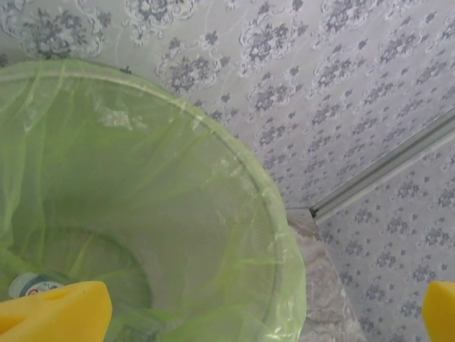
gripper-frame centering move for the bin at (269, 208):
right by 5 mm, then down by 84 mm
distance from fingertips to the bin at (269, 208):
212 mm
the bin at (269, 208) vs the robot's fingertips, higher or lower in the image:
higher
